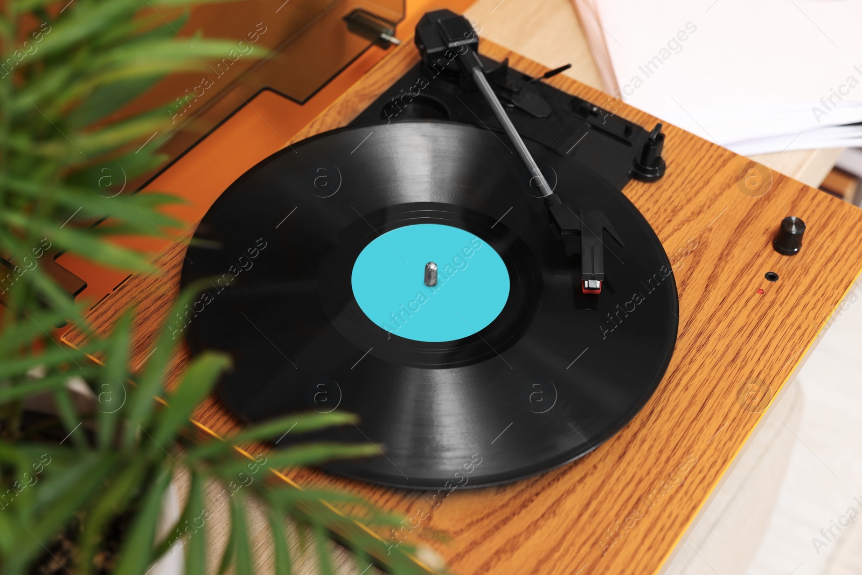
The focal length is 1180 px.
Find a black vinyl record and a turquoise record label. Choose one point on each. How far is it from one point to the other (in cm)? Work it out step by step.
Black vinyl record: at (409, 380), depth ≈ 68.2 cm
Turquoise record label: at (420, 301), depth ≈ 74.7 cm
Gap in the image plane ≈ 4.5 cm
Depth gap = 74.7 - 68.2 = 6.5 cm
Distance = √(gap in the image plane² + depth gap²) = √(4.5² + 6.5²) = 7.9 cm
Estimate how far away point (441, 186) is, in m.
0.779
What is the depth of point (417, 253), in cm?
77.1
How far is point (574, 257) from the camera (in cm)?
74.6
